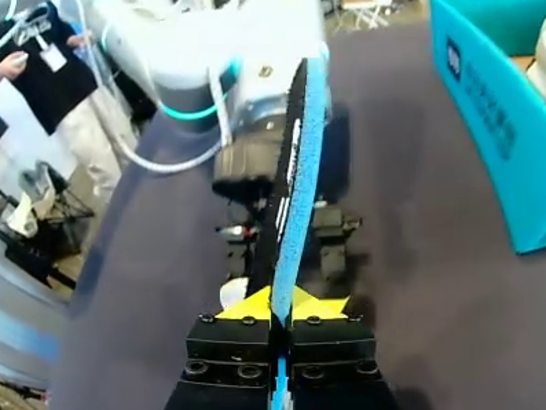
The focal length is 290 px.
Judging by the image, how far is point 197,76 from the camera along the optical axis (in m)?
0.275

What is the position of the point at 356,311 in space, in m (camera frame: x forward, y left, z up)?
(0.257, -0.079, -0.104)

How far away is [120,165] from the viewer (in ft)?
3.962

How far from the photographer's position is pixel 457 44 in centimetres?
27.0

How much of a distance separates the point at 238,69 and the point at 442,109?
11.63 inches

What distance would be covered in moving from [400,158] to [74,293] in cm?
56.3

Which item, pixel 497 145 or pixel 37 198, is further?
pixel 37 198

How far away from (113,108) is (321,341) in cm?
143.2

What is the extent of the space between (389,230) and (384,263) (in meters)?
0.038

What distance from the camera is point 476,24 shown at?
1.061 feet

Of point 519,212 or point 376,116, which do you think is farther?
point 376,116

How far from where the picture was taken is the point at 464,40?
0.245 meters

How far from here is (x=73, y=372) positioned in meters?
0.314

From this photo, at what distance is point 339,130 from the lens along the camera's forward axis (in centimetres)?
40.5

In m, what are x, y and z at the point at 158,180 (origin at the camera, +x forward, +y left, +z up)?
(0.498, 0.208, 0.041)

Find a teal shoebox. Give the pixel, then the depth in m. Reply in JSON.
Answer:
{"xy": [510, 132], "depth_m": 0.199}

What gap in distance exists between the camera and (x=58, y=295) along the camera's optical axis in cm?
69.2

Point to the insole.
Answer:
(292,175)

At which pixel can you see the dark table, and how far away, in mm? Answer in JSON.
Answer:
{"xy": [444, 310], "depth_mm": 222}

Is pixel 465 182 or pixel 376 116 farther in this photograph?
pixel 376 116
